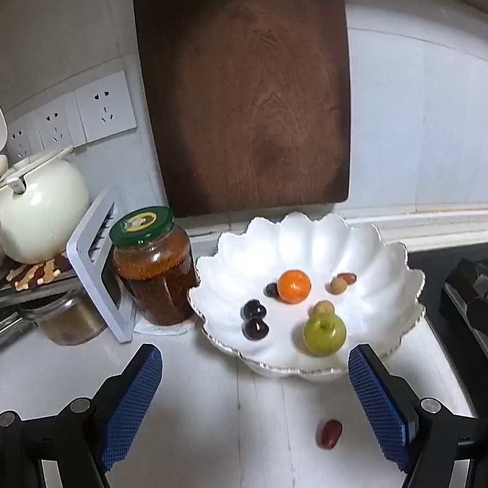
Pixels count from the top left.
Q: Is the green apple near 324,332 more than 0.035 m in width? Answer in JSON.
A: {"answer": true}
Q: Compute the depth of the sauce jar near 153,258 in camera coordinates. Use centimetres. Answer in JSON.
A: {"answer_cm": 31.5}
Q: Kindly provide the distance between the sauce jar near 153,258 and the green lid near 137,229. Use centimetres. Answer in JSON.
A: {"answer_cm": 3.9}
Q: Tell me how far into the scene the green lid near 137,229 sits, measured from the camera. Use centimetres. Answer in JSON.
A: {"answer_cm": 31.0}
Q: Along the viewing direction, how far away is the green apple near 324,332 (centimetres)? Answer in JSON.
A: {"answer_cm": 29.2}
